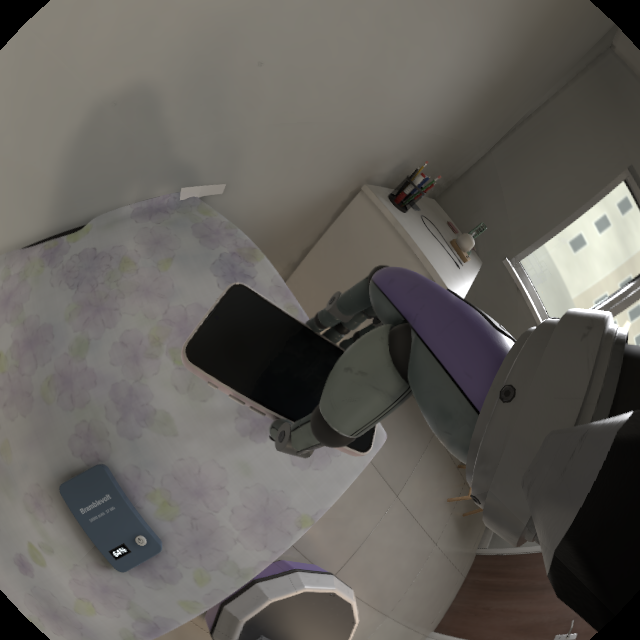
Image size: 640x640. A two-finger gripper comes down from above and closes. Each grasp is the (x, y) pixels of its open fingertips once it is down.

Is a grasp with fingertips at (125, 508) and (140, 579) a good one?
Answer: No

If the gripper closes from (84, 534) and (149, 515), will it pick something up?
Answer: Yes

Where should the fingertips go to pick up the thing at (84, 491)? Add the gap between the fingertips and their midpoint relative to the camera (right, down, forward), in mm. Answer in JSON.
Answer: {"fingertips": [[82, 533], [141, 500]], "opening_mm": 90, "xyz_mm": [-210, 199, 131]}

